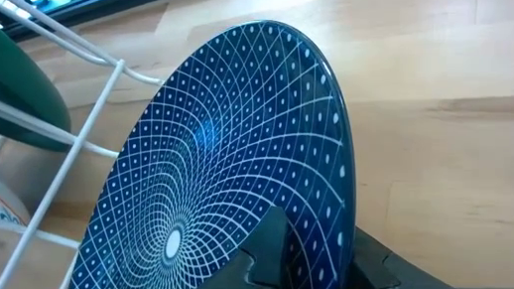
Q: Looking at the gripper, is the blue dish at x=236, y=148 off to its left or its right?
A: I'm going with left.
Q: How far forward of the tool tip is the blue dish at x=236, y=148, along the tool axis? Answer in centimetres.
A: Close to 3.7 centimetres.
